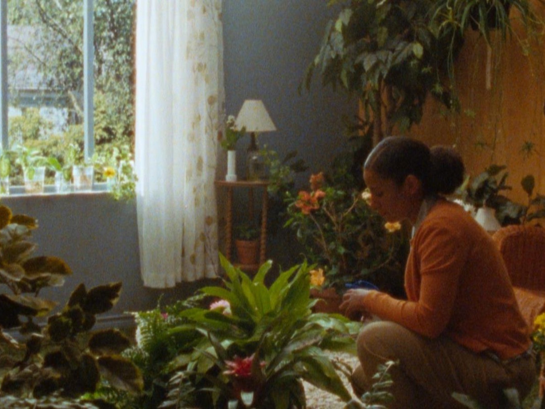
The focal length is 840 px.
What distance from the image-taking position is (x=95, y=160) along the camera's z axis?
4879 millimetres

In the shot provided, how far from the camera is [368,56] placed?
4695 millimetres

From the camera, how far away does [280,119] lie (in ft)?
18.2

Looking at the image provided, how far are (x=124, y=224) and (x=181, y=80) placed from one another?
0.92 m

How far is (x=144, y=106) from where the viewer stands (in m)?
4.90

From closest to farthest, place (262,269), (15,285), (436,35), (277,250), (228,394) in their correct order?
(15,285) → (228,394) → (262,269) → (436,35) → (277,250)

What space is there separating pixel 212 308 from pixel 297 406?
46cm

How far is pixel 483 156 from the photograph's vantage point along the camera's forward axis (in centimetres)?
485

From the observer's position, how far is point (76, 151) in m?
4.86

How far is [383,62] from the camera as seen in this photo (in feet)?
15.2

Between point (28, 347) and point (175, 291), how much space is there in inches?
160

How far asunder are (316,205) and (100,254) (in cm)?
130

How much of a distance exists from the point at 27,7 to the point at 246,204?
181 centimetres

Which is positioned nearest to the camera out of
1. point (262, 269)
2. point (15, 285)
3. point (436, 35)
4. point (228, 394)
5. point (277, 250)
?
point (15, 285)

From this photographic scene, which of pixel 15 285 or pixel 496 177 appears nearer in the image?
pixel 15 285

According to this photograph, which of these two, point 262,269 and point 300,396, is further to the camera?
point 262,269

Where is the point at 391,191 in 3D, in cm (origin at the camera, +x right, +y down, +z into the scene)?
(33, -4, 234)

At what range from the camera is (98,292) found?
120 centimetres

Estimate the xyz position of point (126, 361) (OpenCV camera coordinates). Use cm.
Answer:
(-21, 22, 118)

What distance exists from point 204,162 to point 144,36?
82 centimetres

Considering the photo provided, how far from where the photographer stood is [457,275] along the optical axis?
2.23m

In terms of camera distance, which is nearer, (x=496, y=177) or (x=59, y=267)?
(x=59, y=267)

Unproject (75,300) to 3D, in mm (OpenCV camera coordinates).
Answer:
(-281, 137, 1199)
